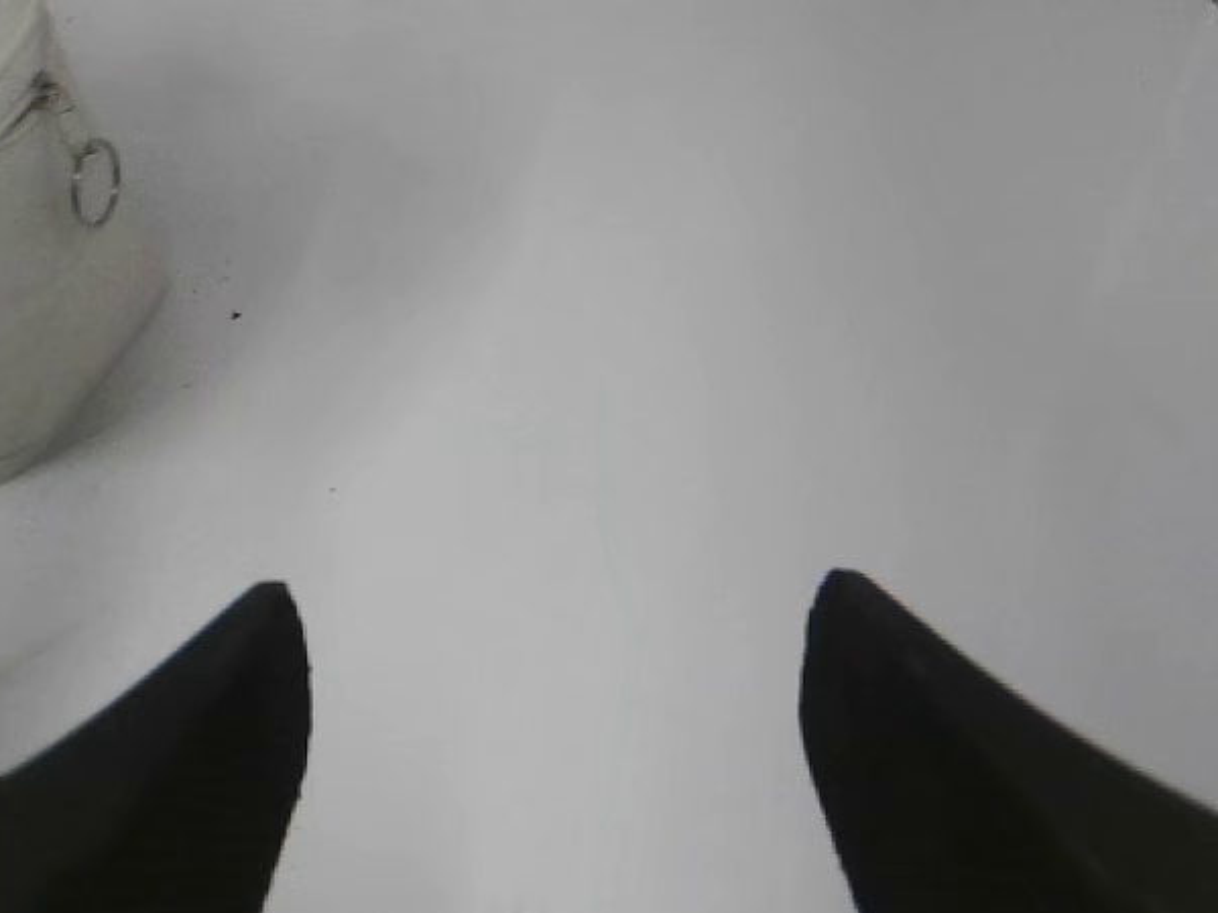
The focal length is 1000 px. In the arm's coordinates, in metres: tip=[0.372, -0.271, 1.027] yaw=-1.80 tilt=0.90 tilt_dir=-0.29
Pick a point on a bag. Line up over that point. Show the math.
Bag: at (9, 306)
Spot straight below the gripper: (493, 853)
Gap right in the picture ≈ -0.153 m
Gap up in the picture ≈ 0.148 m
Picture right, in the arm's axes = (cos(yaw), sin(yaw)) = (cos(-1.80), sin(-1.80)) = (-0.227, -0.974)
Picture up, in the arm's axes = (-sin(yaw), cos(yaw)) = (0.974, -0.227)
Move = gap right × picture right + gap up × picture up = -0.153 × (-0.227, -0.974) + 0.148 × (0.974, -0.227) = (0.179, 0.115) m
Target = tip + move = (0.372, -0.271) + (0.179, 0.115) = (0.551, -0.156) m
Length of the move = √(0.179² + 0.115²) = 0.213 m
Lined up to begin with (within 0.02 m)? 0.213 ≥ 0.02, so no
